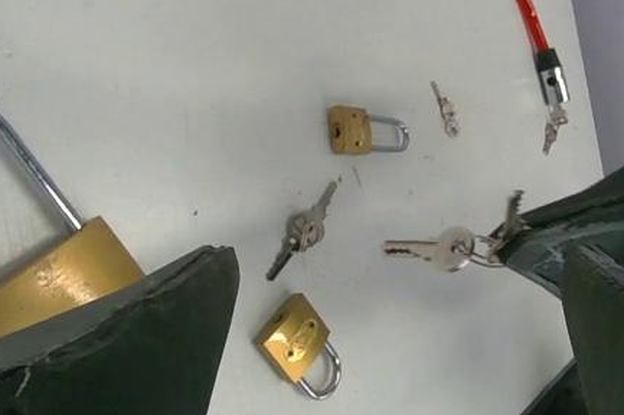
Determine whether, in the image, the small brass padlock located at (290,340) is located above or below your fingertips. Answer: below
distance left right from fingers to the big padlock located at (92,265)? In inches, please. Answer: 5 inches to the left
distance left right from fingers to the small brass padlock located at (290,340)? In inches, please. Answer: 2 inches to the left
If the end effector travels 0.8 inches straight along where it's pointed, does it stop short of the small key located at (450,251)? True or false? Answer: true
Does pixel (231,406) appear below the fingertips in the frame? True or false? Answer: true
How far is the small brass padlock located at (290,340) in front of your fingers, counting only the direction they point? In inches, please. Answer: roughly 2 inches
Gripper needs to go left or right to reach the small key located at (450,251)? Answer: right
